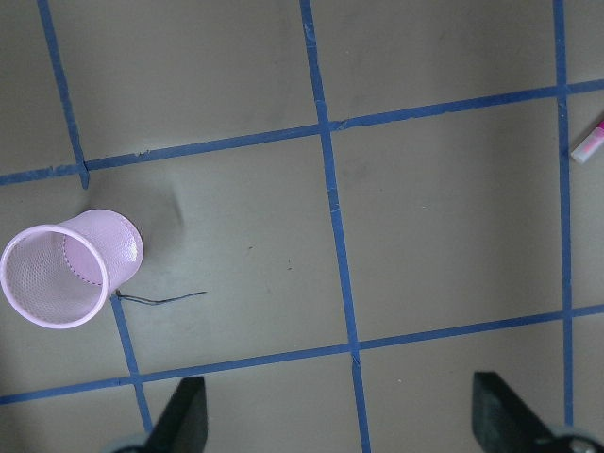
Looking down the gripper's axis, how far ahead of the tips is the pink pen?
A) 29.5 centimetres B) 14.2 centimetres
A)
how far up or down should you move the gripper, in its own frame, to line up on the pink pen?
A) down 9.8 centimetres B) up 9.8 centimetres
B)
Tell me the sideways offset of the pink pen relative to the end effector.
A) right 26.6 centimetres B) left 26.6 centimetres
A)
